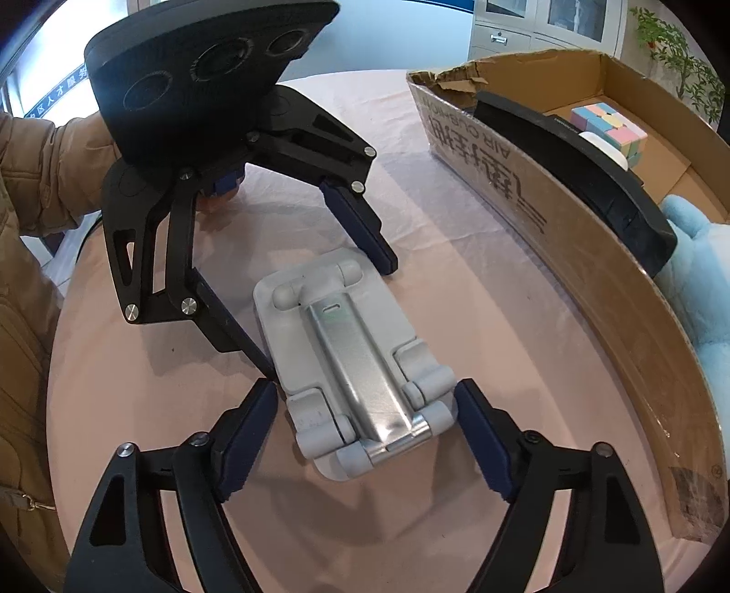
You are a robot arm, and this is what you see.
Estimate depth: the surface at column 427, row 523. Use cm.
10.7
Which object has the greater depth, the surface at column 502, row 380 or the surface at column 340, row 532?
surface at column 502, row 380
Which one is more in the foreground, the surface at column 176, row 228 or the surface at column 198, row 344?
surface at column 176, row 228
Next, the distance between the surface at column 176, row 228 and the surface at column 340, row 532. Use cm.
16.6
